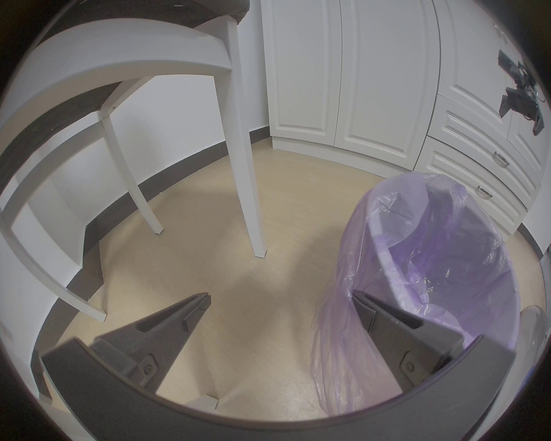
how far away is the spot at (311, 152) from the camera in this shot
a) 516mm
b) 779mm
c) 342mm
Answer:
b)
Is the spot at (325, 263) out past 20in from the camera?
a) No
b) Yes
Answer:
a)
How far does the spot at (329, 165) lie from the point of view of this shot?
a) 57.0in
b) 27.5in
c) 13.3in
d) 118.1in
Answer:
b)
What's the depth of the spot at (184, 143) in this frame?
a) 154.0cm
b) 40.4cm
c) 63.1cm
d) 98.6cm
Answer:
c)
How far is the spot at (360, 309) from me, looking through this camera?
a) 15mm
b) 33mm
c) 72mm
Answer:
c)
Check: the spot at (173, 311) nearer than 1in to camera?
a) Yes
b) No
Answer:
b)
